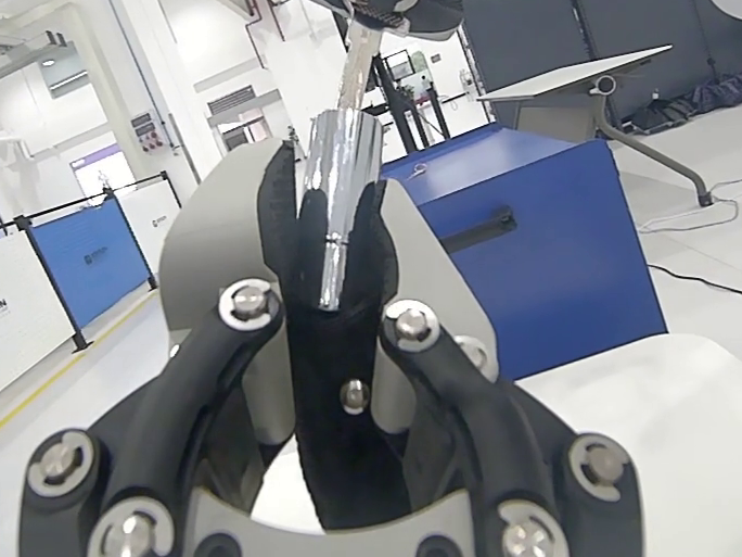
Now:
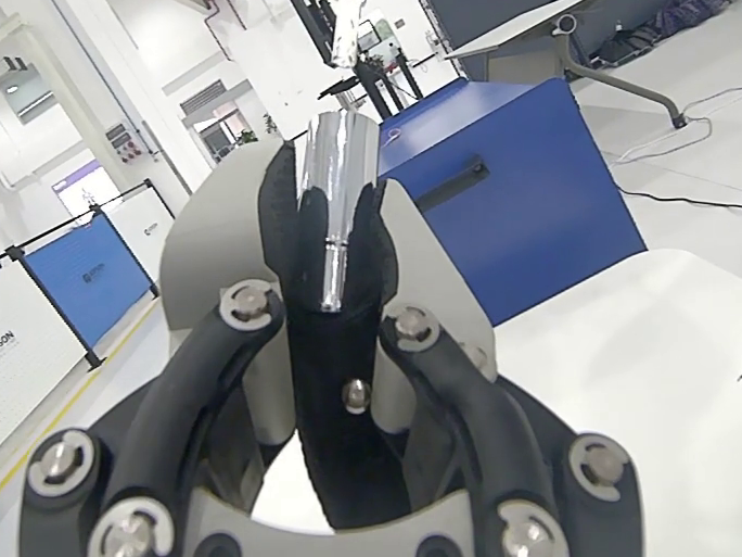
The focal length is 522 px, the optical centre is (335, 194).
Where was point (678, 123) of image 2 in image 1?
[704, 201]
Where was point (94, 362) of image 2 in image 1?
[81, 343]
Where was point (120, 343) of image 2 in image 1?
[111, 329]
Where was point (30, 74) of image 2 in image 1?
[69, 51]
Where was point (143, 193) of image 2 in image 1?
[157, 184]
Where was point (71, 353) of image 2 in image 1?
[59, 331]
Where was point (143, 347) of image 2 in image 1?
[134, 336]
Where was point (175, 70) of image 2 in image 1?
[209, 69]
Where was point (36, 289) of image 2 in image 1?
[36, 262]
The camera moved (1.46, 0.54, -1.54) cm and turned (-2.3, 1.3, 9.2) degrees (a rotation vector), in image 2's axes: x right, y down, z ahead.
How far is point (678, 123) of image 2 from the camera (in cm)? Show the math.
Match in image 1: (704, 201)
Lens distortion: too large to triangulate
Depth by eye ~ 229.6 cm
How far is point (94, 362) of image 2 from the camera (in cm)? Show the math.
Match in image 1: (81, 343)
Lens distortion: small
Without the rotation = (81, 343) rotated by (2.3, -1.3, -9.2) degrees = (95, 362)
Parallax in x = 95 - 94 = 1 px, too small to triangulate
Depth by eye ~ 420.6 cm
